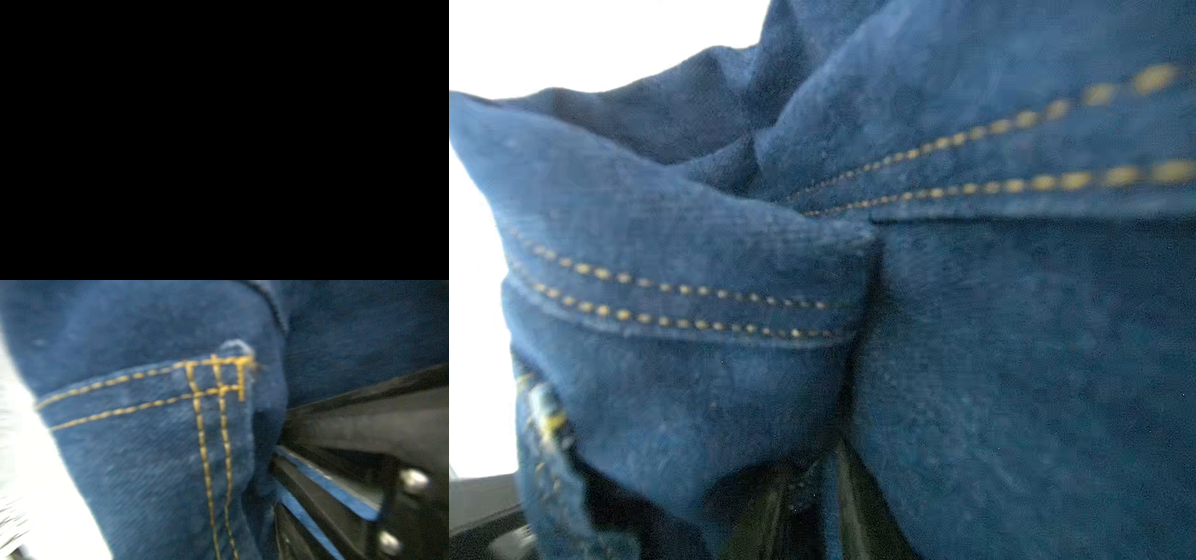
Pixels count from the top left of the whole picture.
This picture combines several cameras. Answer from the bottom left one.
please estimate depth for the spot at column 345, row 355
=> It's 0.083 metres away.
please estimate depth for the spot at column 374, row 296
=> It's 0.078 metres away.
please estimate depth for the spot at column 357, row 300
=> It's 0.079 metres away.
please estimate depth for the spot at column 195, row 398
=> It's 0.051 metres away.
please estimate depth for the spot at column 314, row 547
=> It's 0.061 metres away.
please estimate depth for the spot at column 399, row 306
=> It's 0.078 metres away.
